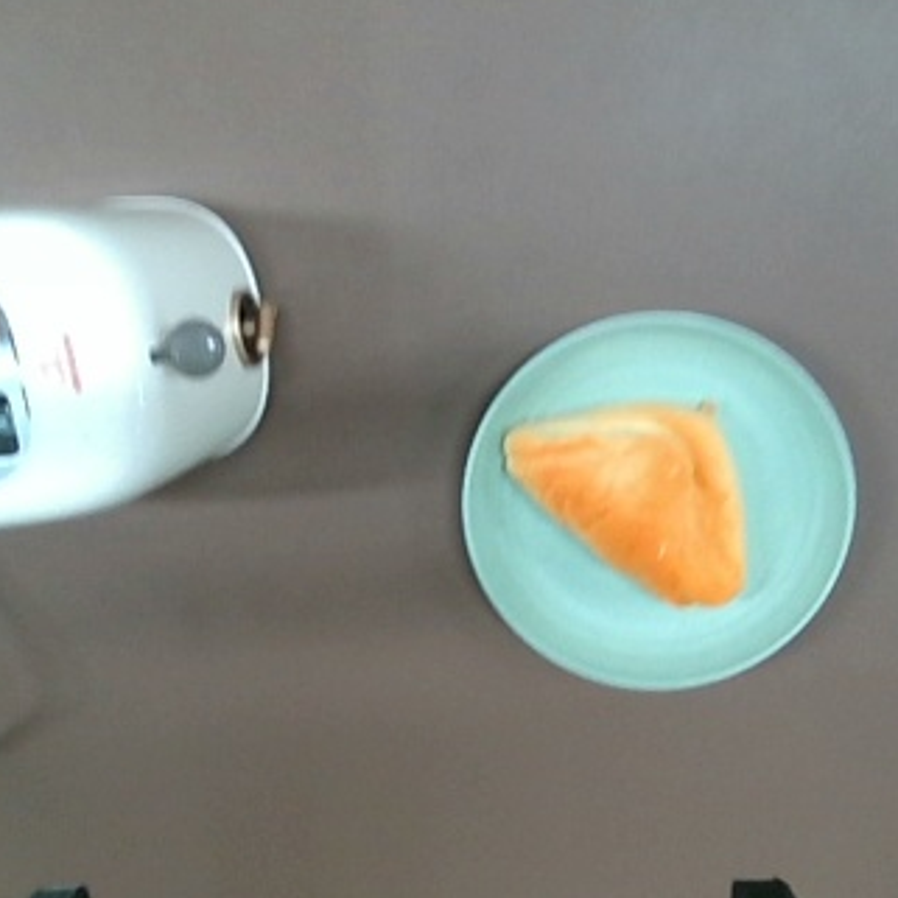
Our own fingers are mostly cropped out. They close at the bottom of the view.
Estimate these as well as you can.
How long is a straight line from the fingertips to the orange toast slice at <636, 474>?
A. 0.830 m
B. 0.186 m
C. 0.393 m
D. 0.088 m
C
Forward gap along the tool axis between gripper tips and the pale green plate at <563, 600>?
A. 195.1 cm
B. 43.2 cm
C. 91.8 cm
B
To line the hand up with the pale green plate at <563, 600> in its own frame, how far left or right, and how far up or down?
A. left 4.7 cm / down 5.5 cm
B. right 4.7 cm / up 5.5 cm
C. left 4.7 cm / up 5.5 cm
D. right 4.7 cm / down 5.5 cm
D
